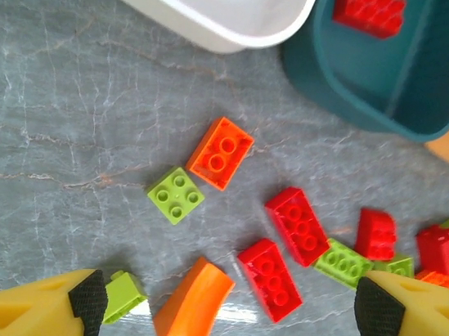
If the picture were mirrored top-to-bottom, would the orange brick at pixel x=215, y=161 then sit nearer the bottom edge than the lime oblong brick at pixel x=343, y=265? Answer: yes
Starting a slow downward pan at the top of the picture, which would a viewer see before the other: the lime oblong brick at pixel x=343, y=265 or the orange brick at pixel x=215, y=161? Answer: the orange brick
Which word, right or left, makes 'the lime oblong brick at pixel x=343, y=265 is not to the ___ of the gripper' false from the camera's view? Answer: right
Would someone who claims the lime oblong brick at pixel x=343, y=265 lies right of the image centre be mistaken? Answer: no
